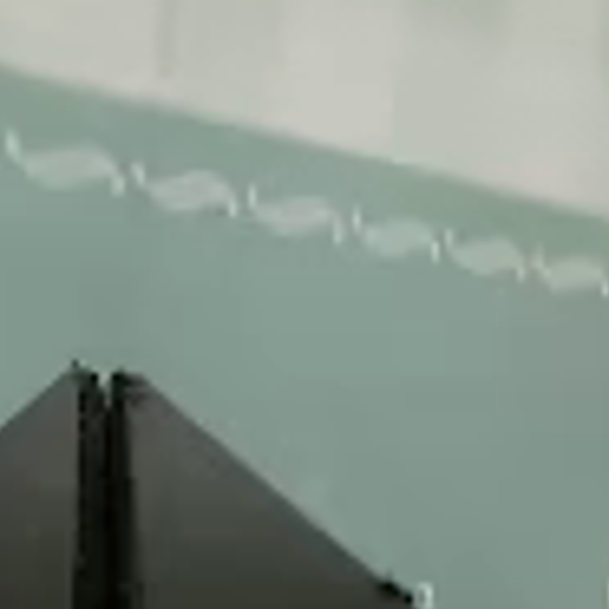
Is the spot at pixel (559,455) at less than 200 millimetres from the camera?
No.
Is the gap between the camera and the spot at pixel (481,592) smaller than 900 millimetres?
Yes.
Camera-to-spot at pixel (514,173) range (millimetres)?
453
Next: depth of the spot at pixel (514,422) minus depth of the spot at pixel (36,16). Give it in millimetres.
104
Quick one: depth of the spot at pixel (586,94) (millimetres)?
471
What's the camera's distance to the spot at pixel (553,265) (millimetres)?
464
